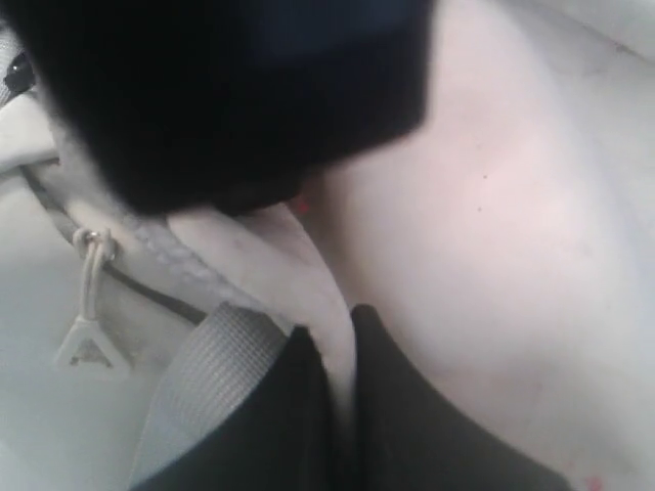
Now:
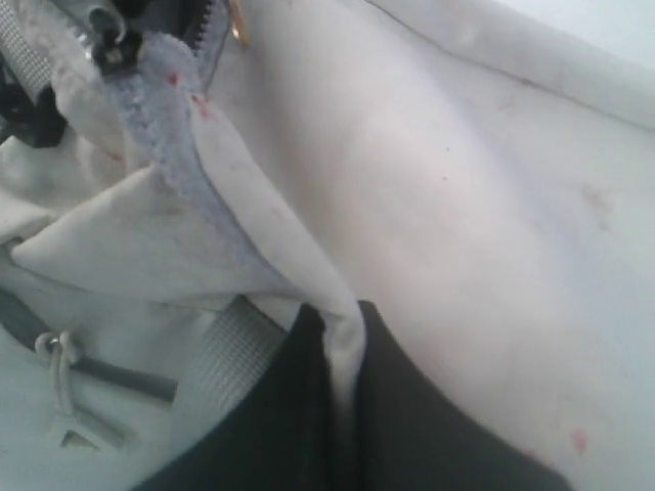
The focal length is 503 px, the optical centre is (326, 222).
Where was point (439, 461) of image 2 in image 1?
on the gripper
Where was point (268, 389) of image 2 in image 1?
on the gripper
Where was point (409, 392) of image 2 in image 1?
on the gripper
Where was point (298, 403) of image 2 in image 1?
on the gripper
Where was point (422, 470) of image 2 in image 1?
on the gripper
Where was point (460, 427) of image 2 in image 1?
on the gripper
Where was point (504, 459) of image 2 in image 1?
on the gripper
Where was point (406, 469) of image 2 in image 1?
on the gripper
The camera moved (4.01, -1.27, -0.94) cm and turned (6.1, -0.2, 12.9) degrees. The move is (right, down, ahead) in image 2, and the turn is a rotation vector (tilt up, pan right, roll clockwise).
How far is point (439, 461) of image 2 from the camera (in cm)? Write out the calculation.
In image 1: it moves with the camera, so can't triangulate
Depth ~ 6.1 cm
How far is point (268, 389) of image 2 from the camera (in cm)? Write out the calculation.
In image 1: it moves with the camera, so can't triangulate
Depth ~ 8.3 cm
